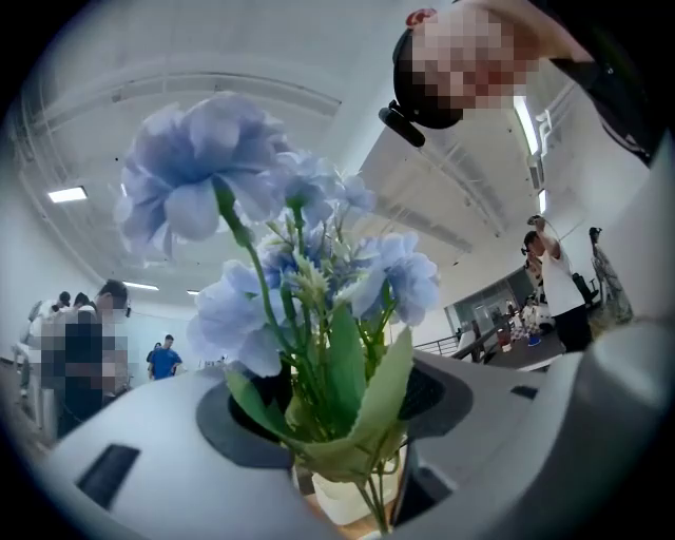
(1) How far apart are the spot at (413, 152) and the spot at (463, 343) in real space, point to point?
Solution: 5224 mm
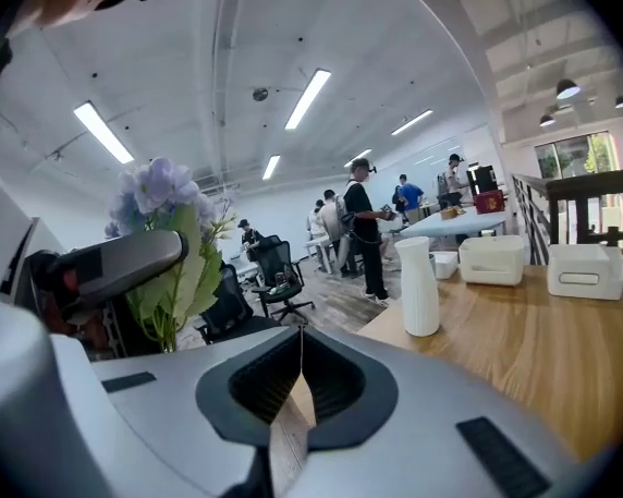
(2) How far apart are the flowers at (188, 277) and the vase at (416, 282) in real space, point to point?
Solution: 413 mm
